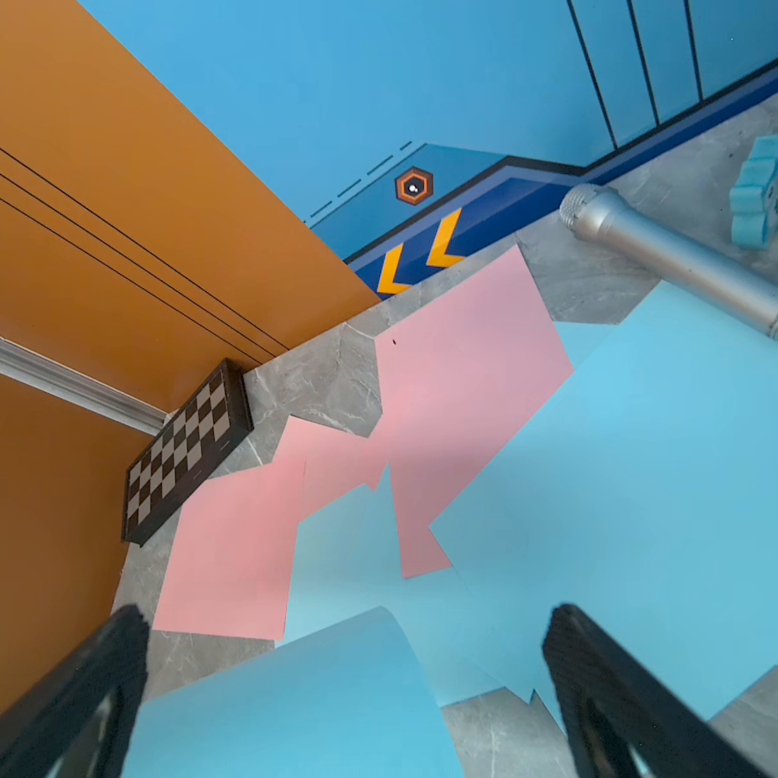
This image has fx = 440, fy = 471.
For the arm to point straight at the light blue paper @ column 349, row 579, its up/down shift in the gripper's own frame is 30.2 cm down.
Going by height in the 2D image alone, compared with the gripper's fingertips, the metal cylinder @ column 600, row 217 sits higher.
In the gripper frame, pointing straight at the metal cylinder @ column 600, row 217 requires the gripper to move up.
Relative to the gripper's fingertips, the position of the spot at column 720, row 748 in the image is lower.
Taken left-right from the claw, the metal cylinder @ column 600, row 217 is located 23.3 cm right.
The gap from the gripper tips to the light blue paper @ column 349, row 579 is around 40.4 cm.
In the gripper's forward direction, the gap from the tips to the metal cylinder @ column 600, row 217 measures 36.7 cm.
